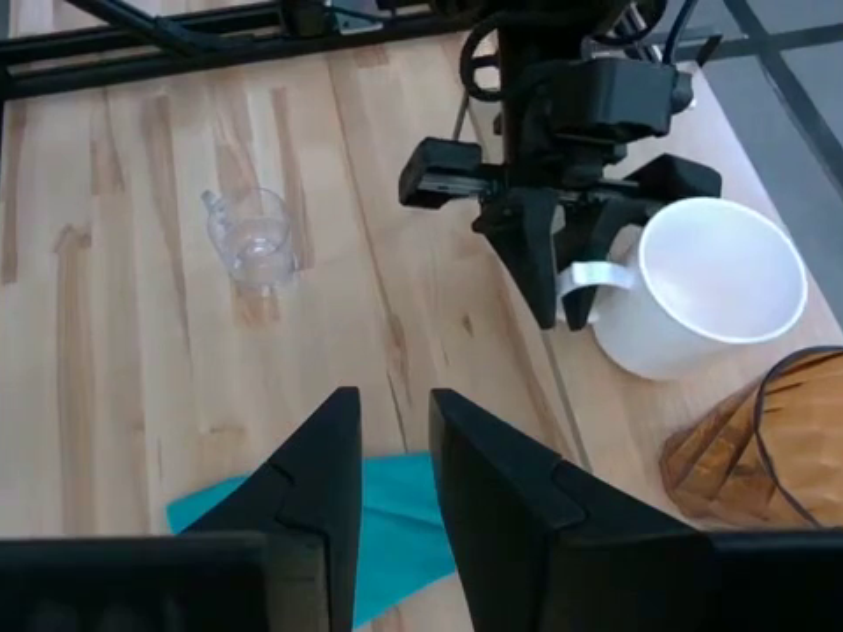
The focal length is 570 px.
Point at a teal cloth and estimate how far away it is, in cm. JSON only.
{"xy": [404, 560], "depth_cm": 45.1}
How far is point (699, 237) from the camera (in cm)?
30.5
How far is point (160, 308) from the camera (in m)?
0.55
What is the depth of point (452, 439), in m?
0.09
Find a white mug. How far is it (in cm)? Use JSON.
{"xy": [705, 292], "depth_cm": 30.8}
